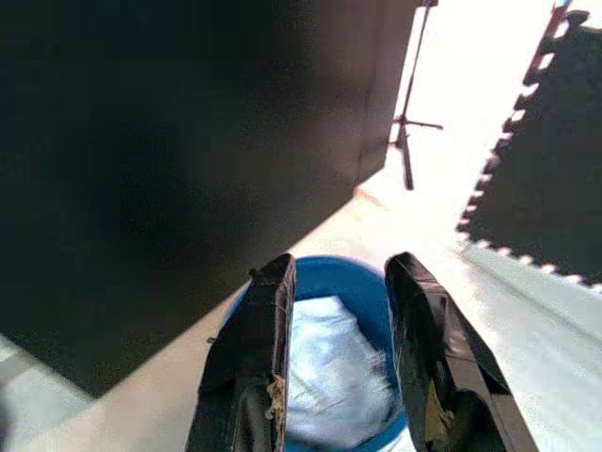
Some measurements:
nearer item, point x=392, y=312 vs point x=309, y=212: Point x=392, y=312.
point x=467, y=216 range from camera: 908 millimetres.
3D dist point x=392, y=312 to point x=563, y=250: 899 millimetres.
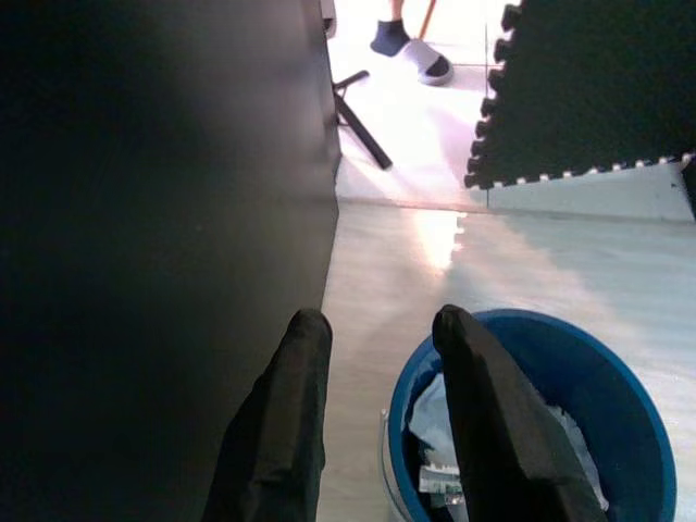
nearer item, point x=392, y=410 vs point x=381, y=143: Point x=392, y=410.
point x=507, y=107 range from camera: 743 millimetres.
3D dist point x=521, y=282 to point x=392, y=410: 458 millimetres.
